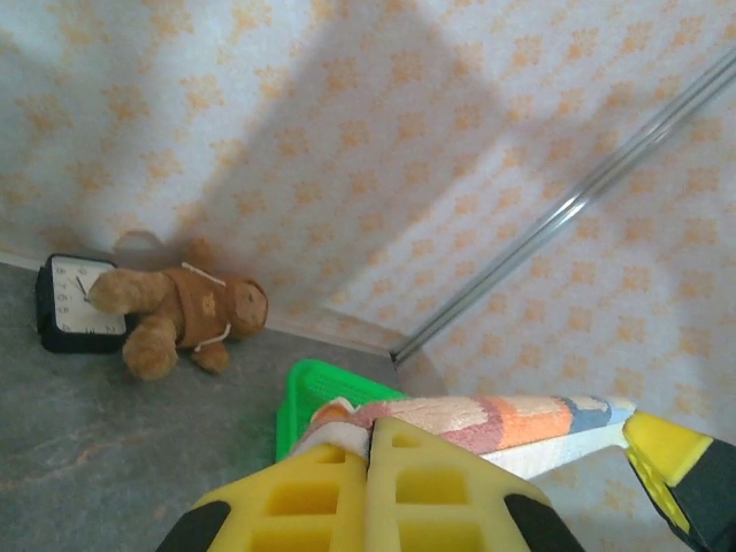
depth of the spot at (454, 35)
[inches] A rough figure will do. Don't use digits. Twenty-four inches
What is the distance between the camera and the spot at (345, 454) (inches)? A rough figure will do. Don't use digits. Three inches
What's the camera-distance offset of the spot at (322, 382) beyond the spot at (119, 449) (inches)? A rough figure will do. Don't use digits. Nine inches
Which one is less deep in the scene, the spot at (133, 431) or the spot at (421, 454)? The spot at (421, 454)
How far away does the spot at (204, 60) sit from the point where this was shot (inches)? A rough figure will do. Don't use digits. Twenty-two inches
